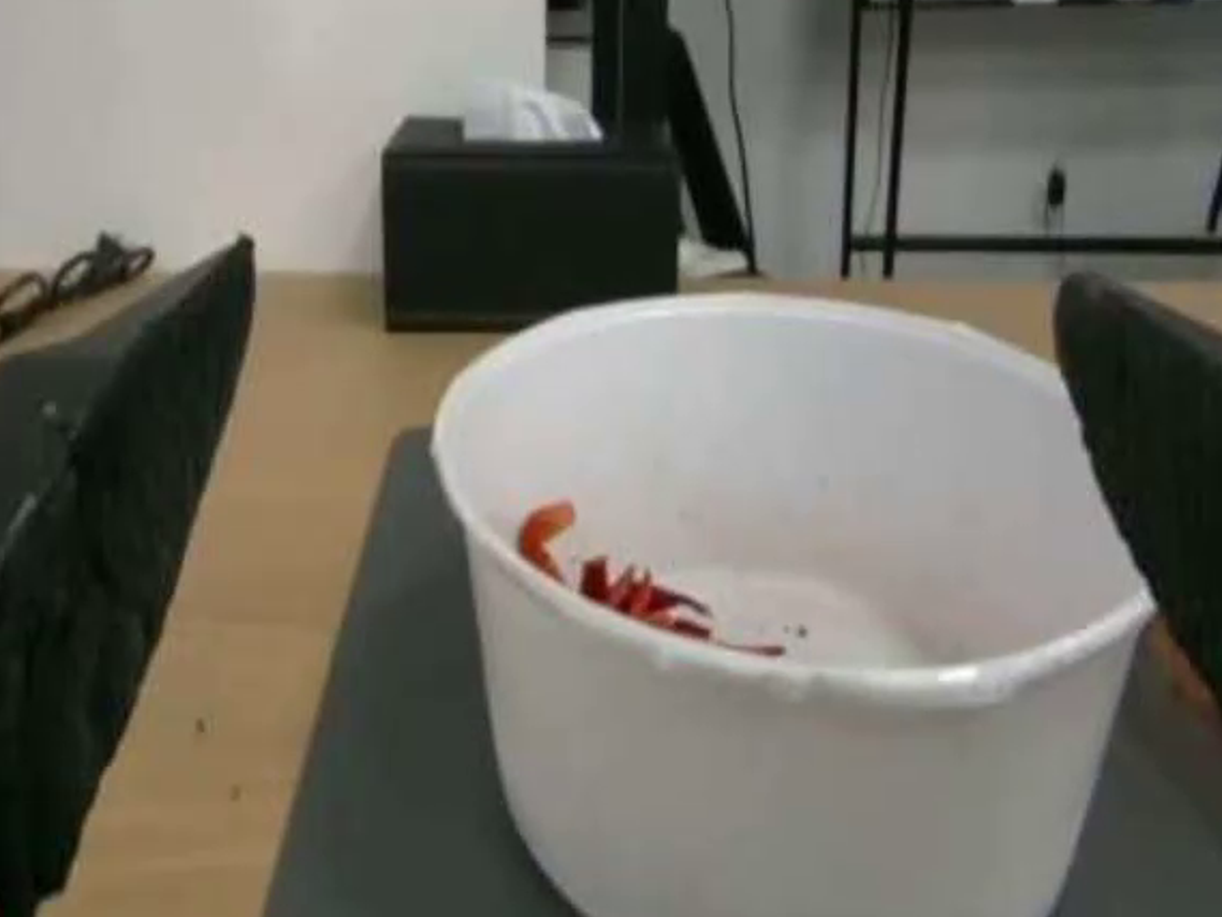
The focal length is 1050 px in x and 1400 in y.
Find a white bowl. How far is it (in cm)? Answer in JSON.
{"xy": [847, 810], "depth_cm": 23.9}
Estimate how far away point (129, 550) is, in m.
0.097
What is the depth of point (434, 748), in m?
0.362
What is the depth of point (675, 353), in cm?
43.0
